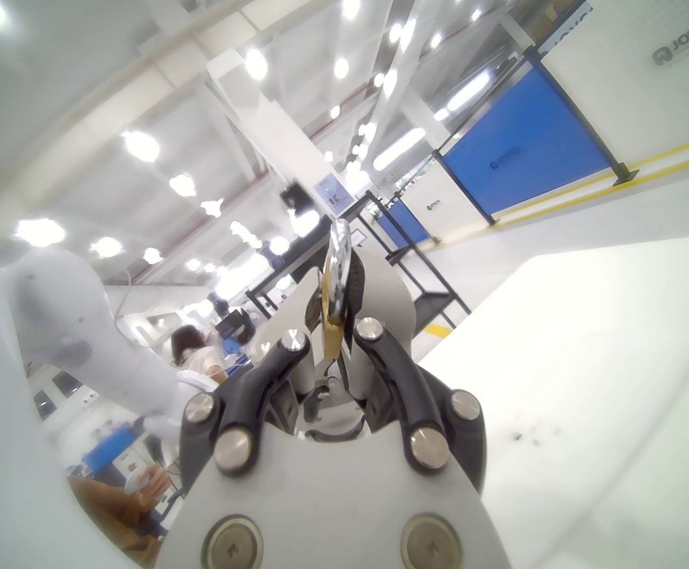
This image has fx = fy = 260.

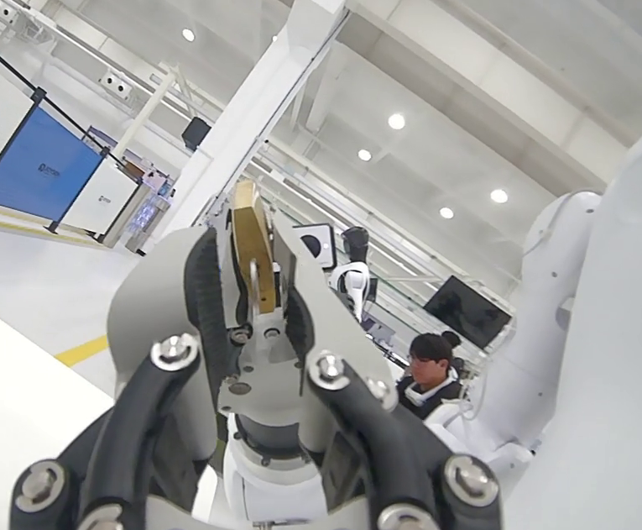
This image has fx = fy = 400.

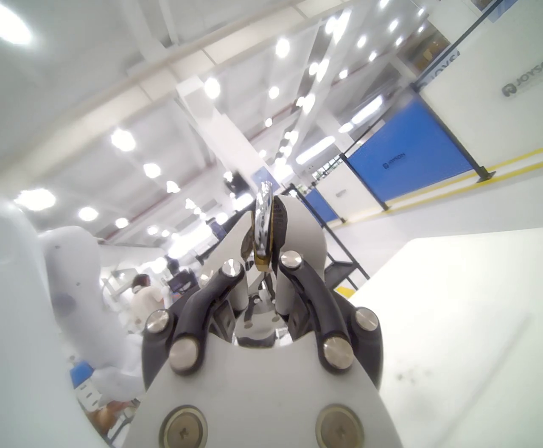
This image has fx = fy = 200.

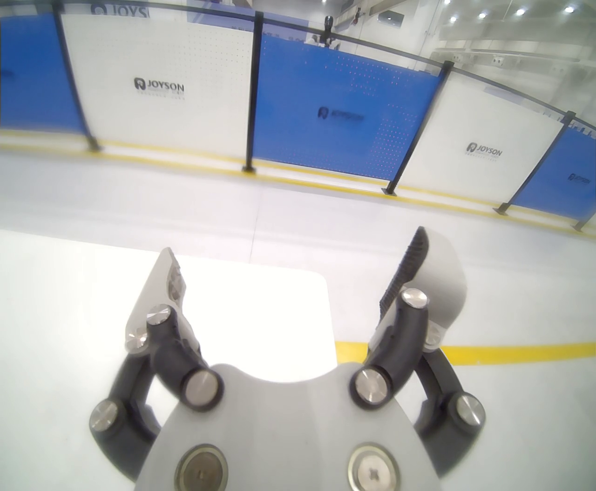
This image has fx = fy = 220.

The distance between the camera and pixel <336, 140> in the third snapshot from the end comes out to 5.90 m.
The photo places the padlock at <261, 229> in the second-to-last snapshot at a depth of 0.11 m.
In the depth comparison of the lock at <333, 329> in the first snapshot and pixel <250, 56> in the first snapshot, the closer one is the lock at <333, 329> in the first snapshot.
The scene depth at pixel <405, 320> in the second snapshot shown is 5.93 m.
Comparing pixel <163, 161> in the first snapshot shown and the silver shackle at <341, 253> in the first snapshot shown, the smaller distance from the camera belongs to the silver shackle at <341, 253> in the first snapshot shown.
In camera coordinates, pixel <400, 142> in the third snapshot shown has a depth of 2.22 m.
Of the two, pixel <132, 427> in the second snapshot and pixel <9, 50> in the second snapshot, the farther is pixel <9, 50> in the second snapshot.
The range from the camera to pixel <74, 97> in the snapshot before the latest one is 3.03 m.
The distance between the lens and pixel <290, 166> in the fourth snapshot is 2.14 m.
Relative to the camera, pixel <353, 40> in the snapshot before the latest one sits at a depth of 4.65 m.
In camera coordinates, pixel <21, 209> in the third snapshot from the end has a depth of 3.46 m.
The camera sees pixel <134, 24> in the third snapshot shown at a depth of 2.67 m.
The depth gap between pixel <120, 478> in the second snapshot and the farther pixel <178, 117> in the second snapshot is 5.65 m.
